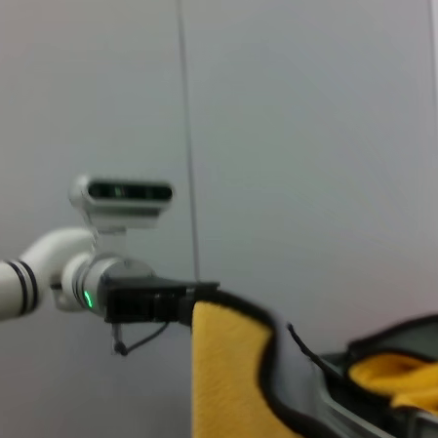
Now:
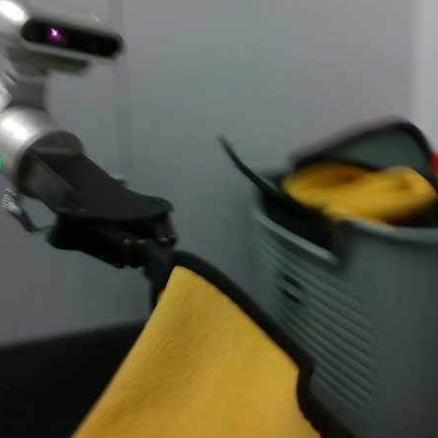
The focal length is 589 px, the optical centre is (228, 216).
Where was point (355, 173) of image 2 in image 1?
[410, 362]
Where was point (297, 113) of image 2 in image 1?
[348, 301]
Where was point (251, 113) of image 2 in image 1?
[309, 302]
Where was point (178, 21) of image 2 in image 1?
[249, 228]
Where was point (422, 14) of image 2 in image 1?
out of view
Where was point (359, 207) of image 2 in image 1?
[421, 398]
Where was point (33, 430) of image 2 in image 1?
out of view
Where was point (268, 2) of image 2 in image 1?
[322, 212]
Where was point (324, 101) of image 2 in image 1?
[371, 291]
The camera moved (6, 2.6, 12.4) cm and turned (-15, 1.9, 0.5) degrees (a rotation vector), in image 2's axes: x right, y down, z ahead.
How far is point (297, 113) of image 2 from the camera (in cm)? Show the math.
Same point in image 1: (348, 301)
Lens distortion: small
Without the rotation = (348, 301) rotated by (15, -1.9, -0.5) degrees = (327, 145)
Shift in y = 145 - 113 = 32 px
Pixels from centre = 145 - 216 = -71 px
Depth = (focal length * move down - pixels from centre * move ahead) / shift = (589 * 2.6 - (-71) * 12.4) / 32 = (1531.4 - (-880.4)) / 32 = 2411.8 / 32 = 75.4 cm
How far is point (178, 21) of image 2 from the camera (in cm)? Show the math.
Same point in image 1: (249, 228)
Lens distortion: small
Without the rotation = (249, 228) rotated by (15, -1.9, -0.5) degrees = (229, 71)
Shift in x = 229 - 178 = 51 px
Pixels from centre = 229 - 228 = 1 px
Depth = (focal length * move right - pixels from centre * move ahead) / shift = (589 * 6 - 1 * 12.4) / 51 = (3534 - 12.4) / 51 = 3521.6 / 51 = 69.1 cm
